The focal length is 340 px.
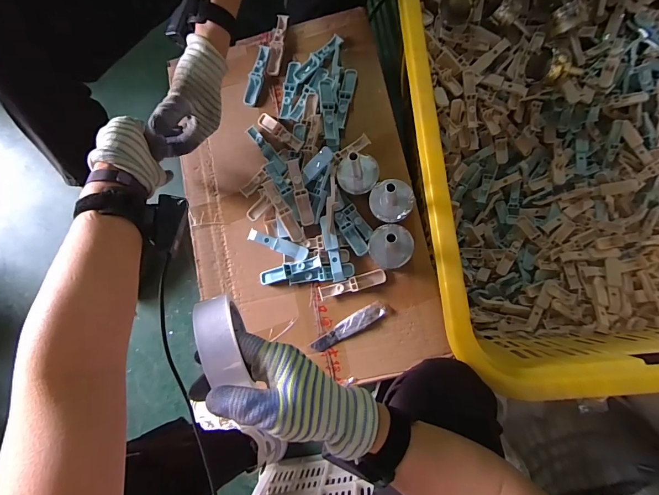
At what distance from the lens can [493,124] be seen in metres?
0.62

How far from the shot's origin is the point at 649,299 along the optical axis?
1.940ft

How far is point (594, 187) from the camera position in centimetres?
64.1

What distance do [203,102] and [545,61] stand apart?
57.3cm

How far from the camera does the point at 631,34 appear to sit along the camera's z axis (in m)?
0.64

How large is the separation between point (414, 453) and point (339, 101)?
0.47 meters

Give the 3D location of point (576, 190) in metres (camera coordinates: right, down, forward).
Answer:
(0.462, -0.106, 0.627)

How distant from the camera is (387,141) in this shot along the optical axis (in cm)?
50.9

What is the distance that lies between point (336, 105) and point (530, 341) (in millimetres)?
513

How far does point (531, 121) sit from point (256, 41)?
1.705 ft

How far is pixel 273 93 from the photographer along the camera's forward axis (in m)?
0.55

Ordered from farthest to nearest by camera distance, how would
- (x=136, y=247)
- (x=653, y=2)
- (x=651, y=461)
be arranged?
(x=651, y=461) → (x=653, y=2) → (x=136, y=247)

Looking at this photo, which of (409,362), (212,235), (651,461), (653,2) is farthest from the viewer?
(651,461)

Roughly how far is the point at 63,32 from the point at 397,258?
0.68 metres

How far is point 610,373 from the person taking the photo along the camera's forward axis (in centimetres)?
41.3

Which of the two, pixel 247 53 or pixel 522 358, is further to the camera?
pixel 247 53

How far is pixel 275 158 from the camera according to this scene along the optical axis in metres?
0.52

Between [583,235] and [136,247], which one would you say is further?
[583,235]

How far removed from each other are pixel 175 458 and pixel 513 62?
2.897 ft

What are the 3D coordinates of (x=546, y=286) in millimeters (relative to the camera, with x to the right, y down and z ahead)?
(396, 71, 613)

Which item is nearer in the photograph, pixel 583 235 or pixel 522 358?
pixel 522 358

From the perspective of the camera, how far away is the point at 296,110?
1.733 feet

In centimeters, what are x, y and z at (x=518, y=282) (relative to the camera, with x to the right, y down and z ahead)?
(35.6, 6.5, 63.2)
